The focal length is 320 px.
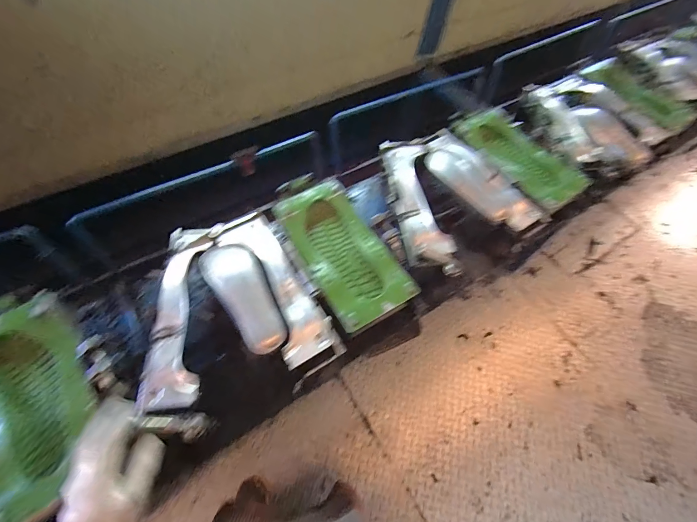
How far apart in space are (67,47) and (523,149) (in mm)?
1262

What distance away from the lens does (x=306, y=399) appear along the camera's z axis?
4.288 ft

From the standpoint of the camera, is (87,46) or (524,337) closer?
(87,46)

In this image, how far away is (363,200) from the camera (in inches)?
40.55

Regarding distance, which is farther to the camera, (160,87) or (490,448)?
(490,448)

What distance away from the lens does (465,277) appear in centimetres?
90.6

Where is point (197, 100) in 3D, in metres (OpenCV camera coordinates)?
(-0.507, -0.539, 1.077)

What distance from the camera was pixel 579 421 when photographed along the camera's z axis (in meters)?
1.361

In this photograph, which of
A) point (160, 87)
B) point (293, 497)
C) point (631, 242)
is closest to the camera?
point (160, 87)

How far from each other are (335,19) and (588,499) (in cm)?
207.6

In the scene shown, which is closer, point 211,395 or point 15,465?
point 15,465

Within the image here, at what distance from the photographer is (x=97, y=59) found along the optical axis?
88.1cm

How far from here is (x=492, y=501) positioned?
1.204 meters

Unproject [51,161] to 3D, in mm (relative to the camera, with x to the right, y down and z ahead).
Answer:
(-889, -297, 962)

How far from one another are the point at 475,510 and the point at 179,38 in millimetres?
1911

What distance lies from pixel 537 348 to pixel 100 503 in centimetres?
166.3

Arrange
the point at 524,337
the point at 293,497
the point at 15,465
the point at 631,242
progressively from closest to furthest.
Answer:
the point at 15,465 → the point at 293,497 → the point at 524,337 → the point at 631,242

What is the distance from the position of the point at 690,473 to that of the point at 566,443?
541 millimetres

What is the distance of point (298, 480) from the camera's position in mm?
1172

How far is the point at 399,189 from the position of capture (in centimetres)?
80.9

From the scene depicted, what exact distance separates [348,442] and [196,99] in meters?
1.343

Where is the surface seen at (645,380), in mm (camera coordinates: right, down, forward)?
(1442, 584, 1560)

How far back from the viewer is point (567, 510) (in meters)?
1.198
